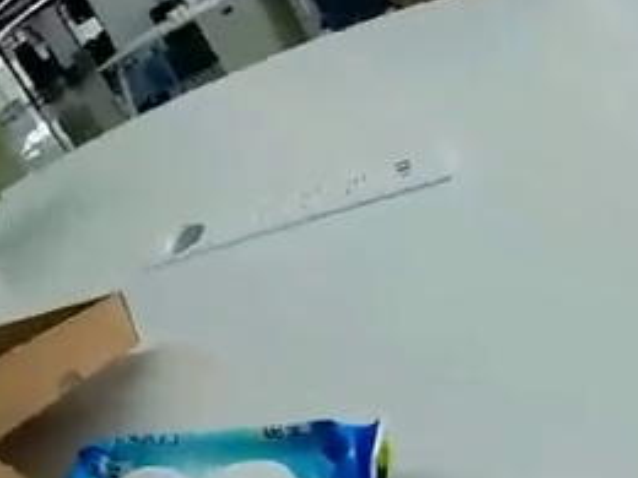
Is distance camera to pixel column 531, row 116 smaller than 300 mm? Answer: no
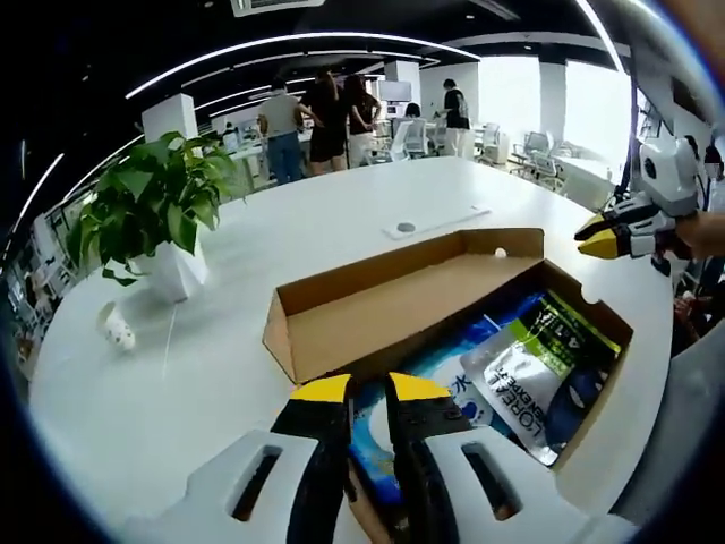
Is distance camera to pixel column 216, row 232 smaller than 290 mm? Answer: no
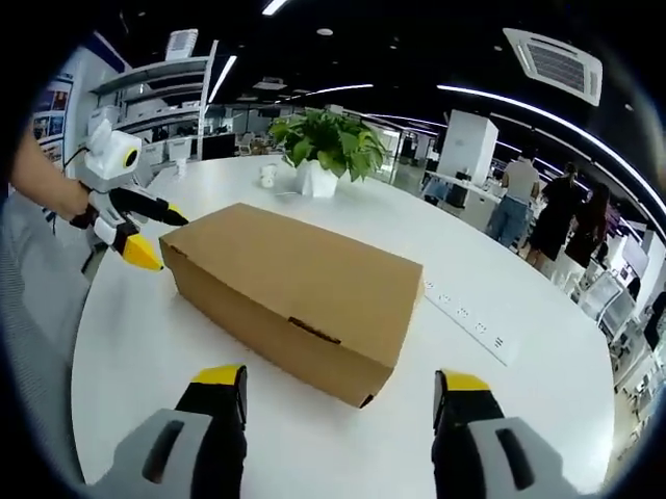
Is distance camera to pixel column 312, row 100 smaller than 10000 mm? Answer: yes
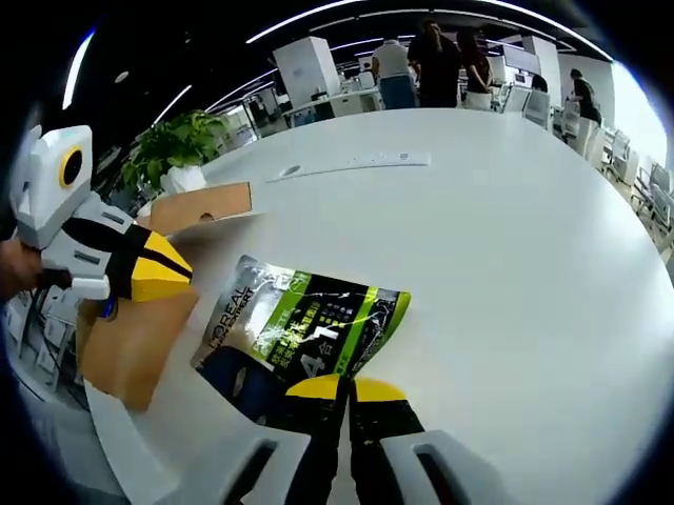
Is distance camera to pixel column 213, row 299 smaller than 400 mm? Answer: yes
